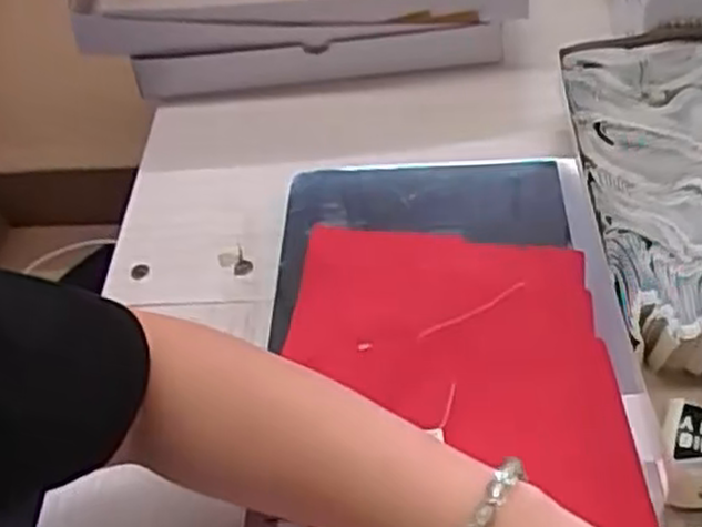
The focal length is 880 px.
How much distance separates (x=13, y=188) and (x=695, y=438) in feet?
2.296

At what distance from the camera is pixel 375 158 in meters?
0.614

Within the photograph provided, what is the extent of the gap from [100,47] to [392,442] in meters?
0.406

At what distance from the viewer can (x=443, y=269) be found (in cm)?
52.9

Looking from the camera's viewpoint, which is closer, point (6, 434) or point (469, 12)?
point (6, 434)

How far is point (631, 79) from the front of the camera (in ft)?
1.850

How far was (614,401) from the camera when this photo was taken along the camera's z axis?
45.5 centimetres

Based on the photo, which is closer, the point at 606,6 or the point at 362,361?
the point at 362,361

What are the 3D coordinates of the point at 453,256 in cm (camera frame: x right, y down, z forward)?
(6.3, -0.4, 53.3)

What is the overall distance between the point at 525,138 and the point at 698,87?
12.2cm

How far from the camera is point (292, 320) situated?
50.4 centimetres

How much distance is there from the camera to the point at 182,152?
63.6cm

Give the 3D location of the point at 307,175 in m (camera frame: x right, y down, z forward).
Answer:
(-0.029, -0.060, 0.601)

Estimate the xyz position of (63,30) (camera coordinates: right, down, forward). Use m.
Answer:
(-0.286, -0.233, 0.890)

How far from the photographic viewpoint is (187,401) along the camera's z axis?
0.389 meters

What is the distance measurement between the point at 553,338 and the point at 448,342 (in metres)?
0.058

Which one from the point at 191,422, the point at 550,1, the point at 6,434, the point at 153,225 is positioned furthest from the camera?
the point at 550,1

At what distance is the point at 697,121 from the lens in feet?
1.720

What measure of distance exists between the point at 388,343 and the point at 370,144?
18.5cm

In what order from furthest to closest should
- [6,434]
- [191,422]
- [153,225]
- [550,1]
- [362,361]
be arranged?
[550,1]
[153,225]
[362,361]
[191,422]
[6,434]

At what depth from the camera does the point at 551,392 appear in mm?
459

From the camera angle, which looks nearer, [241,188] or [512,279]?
[512,279]

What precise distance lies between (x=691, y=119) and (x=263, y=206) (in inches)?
11.09
